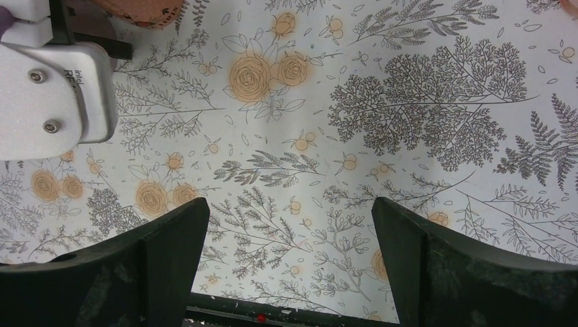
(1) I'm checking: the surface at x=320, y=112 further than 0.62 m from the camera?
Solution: No.
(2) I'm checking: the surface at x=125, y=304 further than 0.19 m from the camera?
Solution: No.
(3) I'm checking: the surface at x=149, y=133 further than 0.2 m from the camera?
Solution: Yes.
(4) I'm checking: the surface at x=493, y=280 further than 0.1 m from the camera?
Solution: No.
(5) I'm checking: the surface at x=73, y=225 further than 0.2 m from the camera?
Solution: Yes.
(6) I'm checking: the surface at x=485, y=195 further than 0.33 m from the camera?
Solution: No.
